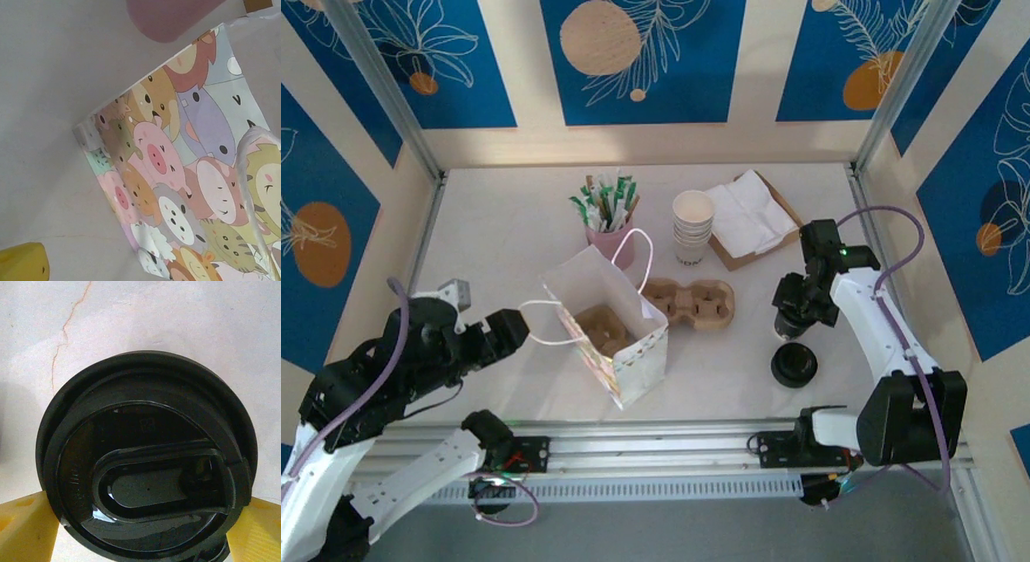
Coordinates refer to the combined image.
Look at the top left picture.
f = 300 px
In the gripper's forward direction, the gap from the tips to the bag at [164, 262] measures 17.7 centimetres.
